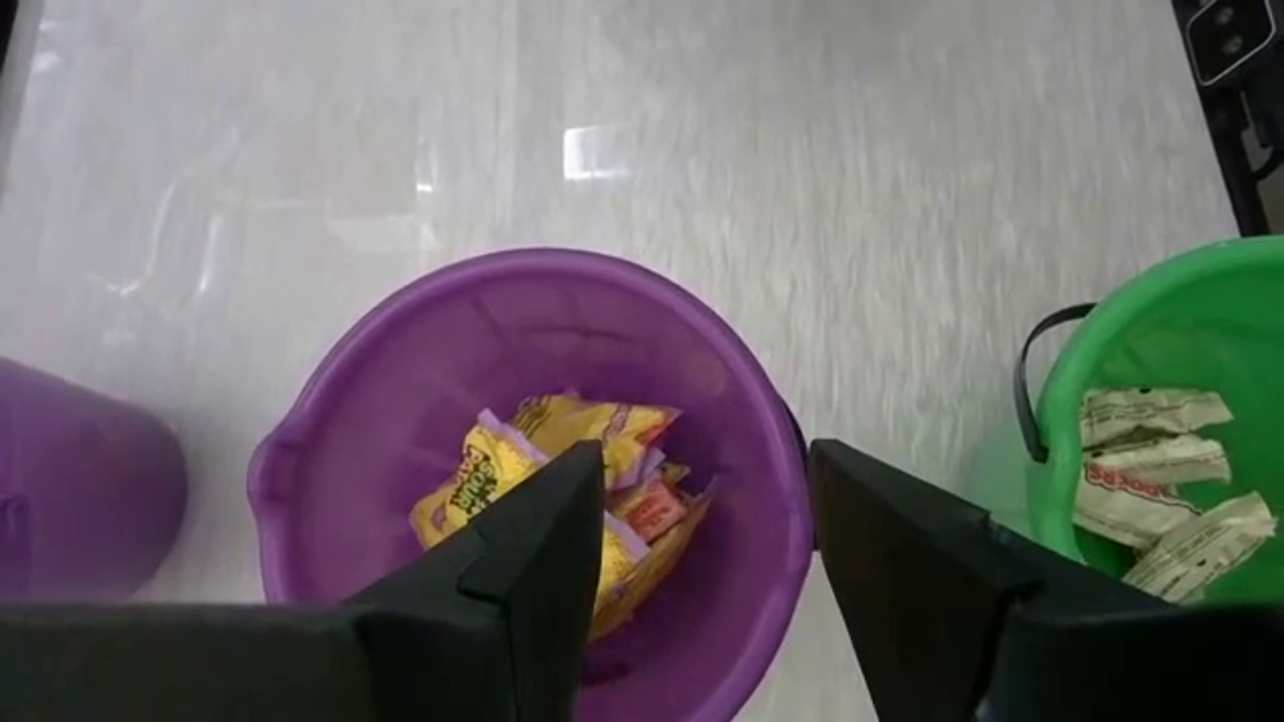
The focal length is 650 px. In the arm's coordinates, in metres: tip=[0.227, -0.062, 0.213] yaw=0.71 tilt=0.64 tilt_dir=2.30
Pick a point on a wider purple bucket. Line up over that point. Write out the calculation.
Wider purple bucket: at (518, 323)
Going straight down, the gripper lands at: (681, 527)
Offset right in the picture ≈ -0.060 m
Offset up in the picture ≈ 0.071 m
Picture right, in the arm's axes = (cos(yaw), sin(yaw)) = (cos(0.71), sin(0.71)) = (0.758, 0.652)
Picture up, in the arm's axes = (-sin(yaw), cos(yaw)) = (-0.652, 0.758)
Move = offset right × picture right + offset up × picture up = -0.060 × (0.758, 0.652) + 0.071 × (-0.652, 0.758) = (-0.092, 0.015) m
Goal = tip + move = (0.227, -0.062) + (-0.092, 0.015) = (0.135, -0.047) m
Length of the move = √((-0.092)² + 0.015²) = 0.093 m
Lined up already (within 0.02 m)? 0.093 ≥ 0.02, so no
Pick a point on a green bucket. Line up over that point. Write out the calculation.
Green bucket: at (1184, 331)
Going straight down, the gripper lands at: (681, 527)
Offset right in the picture ≈ 0.186 m
Offset up in the picture ≈ 0.068 m
Picture right, in the arm's axes = (cos(yaw), sin(yaw)) = (cos(0.71), sin(0.71)) = (0.758, 0.652)
Picture up, in the arm's axes = (-sin(yaw), cos(yaw)) = (-0.652, 0.758)
Move = offset right × picture right + offset up × picture up = 0.186 × (0.758, 0.652) + 0.068 × (-0.652, 0.758) = (0.097, 0.173) m
Goal = tip + move = (0.227, -0.062) + (0.097, 0.173) = (0.324, 0.111) m
Length of the move = √(0.097² + 0.173²) = 0.198 m
Lined up already (within 0.02 m)? 0.198 ≥ 0.02, so no
